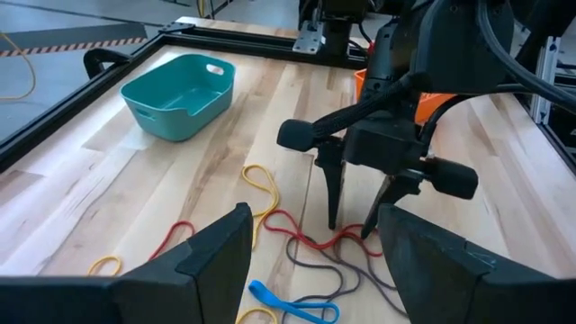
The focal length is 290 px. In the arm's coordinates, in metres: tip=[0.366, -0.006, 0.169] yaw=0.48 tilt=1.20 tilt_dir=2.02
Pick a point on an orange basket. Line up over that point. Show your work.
Orange basket: pixel (427, 103)
Spot straight below the gripper: below the image
Gap right in the image ≈ 0.200 m
Gap up in the image ≈ 0.315 m
Image right, in the arm's axes = (cos(yaw), sin(yaw)) = (cos(0.48), sin(0.48)) = (0.887, 0.462)
Image up, in the arm's axes = (-sin(yaw), cos(yaw)) = (-0.462, 0.887)
Move = gap right × image right + gap up × image up = 0.200 × (0.887, 0.462) + 0.315 × (-0.462, 0.887) = (0.032, 0.372) m
New position = tip + move = (0.366, -0.006) + (0.032, 0.372) = (0.398, 0.366) m
Length of the move = √(0.032² + 0.372²) = 0.373 m
Lined up already (within 0.02 m)? 0.373 ≥ 0.02, so no
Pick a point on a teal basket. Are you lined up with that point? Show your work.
Teal basket: pixel (178, 95)
Spot straight below the gripper: below the image
Gap right in the image ≈ -0.183 m
Gap up in the image ≈ 0.363 m
Image right, in the arm's axes = (cos(yaw), sin(yaw)) = (cos(0.48), sin(0.48)) = (0.887, 0.462)
Image up, in the arm's axes = (-sin(yaw), cos(yaw)) = (-0.462, 0.887)
Move = gap right × image right + gap up × image up = -0.183 × (0.887, 0.462) + 0.363 × (-0.462, 0.887) = (-0.330, 0.237) m
New position = tip + move = (0.366, -0.006) + (-0.330, 0.237) = (0.036, 0.231) m
Length of the move = √((-0.330)² + 0.237²) = 0.406 m
Lined up (within 0.02 m)? 0.406 ≥ 0.02, so no
